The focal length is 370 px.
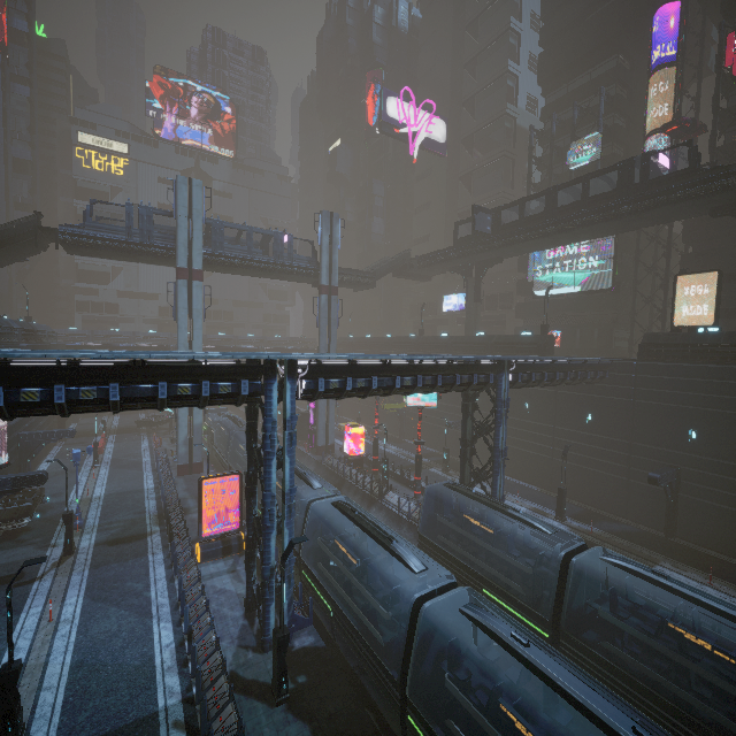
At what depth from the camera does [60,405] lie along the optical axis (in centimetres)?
1098

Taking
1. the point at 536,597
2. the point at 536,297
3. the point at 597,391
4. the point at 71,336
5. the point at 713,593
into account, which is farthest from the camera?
the point at 71,336

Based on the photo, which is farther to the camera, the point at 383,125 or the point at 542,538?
the point at 383,125

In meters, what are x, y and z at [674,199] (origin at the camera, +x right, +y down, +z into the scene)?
(21.60, -11.87, 25.94)

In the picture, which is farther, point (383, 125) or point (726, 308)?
point (383, 125)

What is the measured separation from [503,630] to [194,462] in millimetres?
32003

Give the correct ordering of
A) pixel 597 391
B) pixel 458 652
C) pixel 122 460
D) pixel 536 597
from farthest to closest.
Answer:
pixel 122 460
pixel 597 391
pixel 536 597
pixel 458 652

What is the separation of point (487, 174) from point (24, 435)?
65.0 meters

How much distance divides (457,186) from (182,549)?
6374cm

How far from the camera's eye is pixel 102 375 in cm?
1135

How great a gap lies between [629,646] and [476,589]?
19.4 feet

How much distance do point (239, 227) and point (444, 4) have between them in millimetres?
62807

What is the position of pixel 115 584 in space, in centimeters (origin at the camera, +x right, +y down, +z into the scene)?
(-1298, 1115, 1892)

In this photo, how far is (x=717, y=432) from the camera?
2358cm

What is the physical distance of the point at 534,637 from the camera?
48.9 ft

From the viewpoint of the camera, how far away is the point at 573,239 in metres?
35.0

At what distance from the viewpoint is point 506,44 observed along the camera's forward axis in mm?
54656

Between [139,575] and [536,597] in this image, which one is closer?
[536,597]

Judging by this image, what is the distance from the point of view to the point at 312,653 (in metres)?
15.0

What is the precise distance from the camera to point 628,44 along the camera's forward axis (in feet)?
128

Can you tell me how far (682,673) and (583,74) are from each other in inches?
2141

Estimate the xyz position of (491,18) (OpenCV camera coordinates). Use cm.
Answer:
(1911, -5394, 5688)

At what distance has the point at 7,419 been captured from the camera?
10711mm
